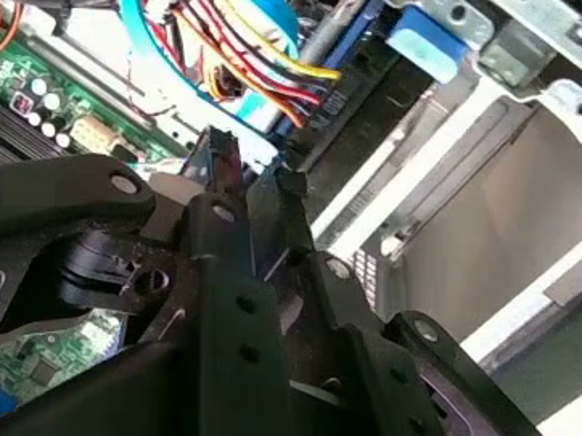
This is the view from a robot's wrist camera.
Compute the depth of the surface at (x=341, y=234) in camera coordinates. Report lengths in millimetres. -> approximately 181mm
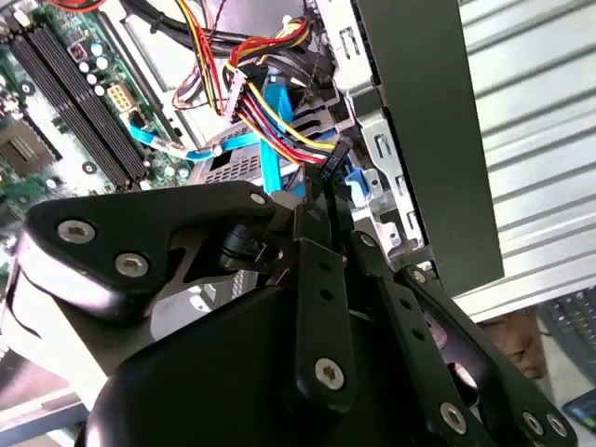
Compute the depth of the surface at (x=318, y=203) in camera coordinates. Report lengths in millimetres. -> approximately 133mm
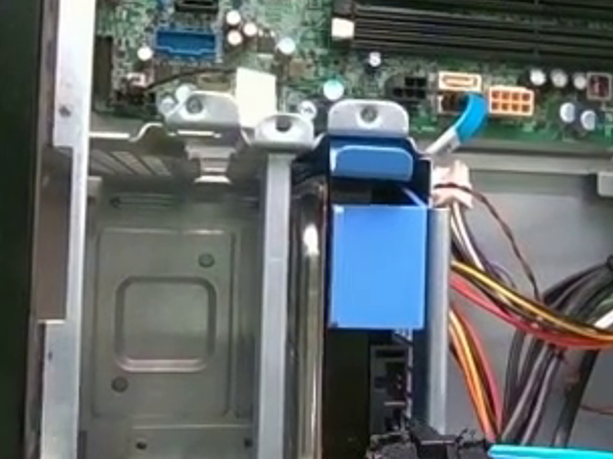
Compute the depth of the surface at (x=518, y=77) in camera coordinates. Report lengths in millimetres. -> approximately 322mm
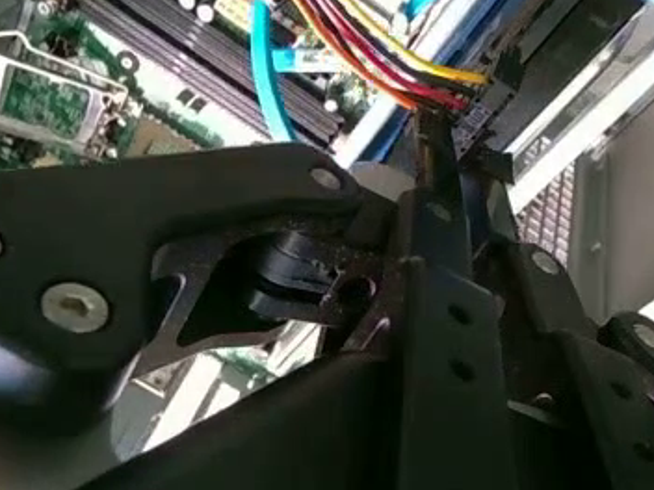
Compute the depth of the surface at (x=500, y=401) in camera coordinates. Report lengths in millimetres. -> approximately 80mm
